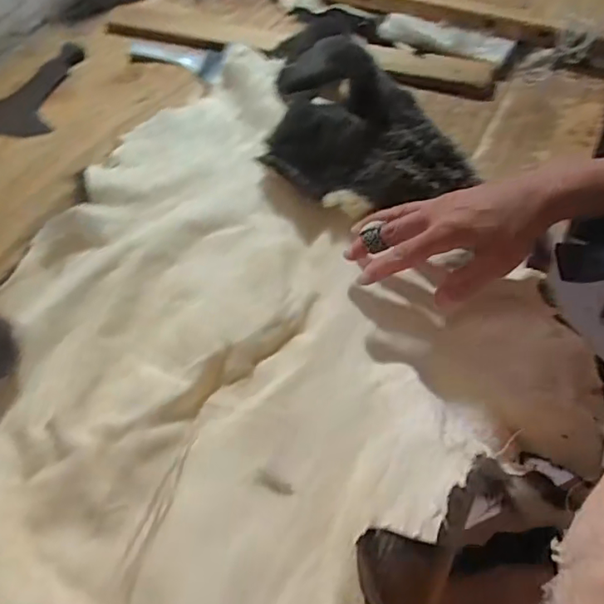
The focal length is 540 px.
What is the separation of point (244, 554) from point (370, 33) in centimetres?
58.1

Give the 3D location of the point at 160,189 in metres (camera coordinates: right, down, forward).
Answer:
(-0.136, -0.108, 0.510)

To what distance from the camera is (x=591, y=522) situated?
11.84 inches

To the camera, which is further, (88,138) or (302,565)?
(88,138)

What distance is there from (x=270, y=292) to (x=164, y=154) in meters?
0.207

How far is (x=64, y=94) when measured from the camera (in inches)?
24.07

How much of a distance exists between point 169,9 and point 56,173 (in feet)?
1.005

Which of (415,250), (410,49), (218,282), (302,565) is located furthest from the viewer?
(410,49)

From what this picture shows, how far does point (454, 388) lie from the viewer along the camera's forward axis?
39.3 centimetres

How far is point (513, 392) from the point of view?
1.308 ft

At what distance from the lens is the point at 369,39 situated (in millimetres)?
627

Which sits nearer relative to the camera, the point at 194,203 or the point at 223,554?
the point at 223,554

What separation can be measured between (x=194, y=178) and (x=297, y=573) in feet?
1.157

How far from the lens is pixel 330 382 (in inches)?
15.61

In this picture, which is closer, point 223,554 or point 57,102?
point 223,554

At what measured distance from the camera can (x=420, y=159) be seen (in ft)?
1.559

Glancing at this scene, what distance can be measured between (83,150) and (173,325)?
26.9cm

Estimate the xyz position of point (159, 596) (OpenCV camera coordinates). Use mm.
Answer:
(-87, 180, 331)

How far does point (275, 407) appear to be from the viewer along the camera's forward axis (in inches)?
15.41

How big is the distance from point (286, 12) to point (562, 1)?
33.8cm

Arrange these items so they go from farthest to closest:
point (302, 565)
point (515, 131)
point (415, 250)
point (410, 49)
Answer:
1. point (410, 49)
2. point (515, 131)
3. point (415, 250)
4. point (302, 565)

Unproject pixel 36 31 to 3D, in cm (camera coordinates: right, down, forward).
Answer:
(-34.3, -35.1, 67.8)

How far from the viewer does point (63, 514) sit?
1.166 feet
